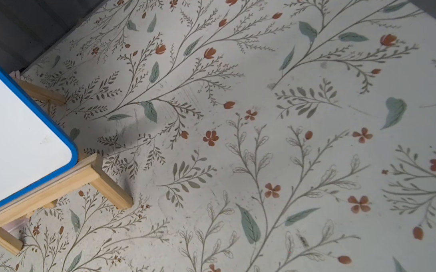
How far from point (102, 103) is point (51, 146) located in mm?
165

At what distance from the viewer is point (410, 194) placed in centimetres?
24.5

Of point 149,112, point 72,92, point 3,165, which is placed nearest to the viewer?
point 3,165

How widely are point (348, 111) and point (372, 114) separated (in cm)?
1.7

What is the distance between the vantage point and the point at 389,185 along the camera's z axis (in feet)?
0.820

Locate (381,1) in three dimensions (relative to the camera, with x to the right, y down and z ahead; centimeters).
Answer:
(14.9, -12.0, 31.2)

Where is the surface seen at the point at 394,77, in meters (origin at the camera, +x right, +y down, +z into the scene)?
(0.145, -0.046, 0.281)

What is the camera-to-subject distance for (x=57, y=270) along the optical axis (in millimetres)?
286

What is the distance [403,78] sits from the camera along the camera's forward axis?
0.915 ft

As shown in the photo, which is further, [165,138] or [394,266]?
[165,138]

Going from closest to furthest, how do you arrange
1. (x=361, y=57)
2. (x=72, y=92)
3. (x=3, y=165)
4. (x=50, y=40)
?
(x=3, y=165), (x=361, y=57), (x=72, y=92), (x=50, y=40)

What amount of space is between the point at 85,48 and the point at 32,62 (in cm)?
15.7

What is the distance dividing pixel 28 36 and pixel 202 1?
33.4 cm

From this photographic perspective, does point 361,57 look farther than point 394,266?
Yes

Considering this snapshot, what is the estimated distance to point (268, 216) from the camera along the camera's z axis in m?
0.260

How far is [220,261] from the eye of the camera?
0.833 ft

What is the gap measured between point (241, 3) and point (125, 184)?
0.847ft

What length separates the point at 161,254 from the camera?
268 mm

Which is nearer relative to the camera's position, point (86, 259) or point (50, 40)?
point (86, 259)

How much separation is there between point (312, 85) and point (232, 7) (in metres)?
0.146

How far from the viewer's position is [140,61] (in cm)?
37.7

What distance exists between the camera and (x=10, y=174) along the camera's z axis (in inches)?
8.55

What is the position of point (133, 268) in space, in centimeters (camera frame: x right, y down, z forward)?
(-8.9, 13.2, 26.8)
